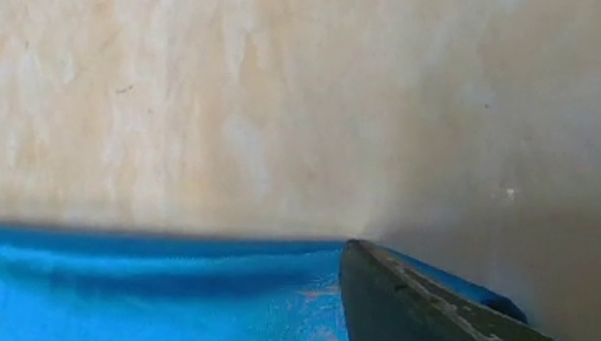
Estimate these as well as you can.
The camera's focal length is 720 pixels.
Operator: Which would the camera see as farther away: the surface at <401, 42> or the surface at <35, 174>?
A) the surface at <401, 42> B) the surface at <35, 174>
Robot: B
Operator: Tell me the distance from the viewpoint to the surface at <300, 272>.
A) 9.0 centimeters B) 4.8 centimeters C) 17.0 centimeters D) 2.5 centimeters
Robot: C
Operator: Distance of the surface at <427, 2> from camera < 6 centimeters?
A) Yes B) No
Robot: B
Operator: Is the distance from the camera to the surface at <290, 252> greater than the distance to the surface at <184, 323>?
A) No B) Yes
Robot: A
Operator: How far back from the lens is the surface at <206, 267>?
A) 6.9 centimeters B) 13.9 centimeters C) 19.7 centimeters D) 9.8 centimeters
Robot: C
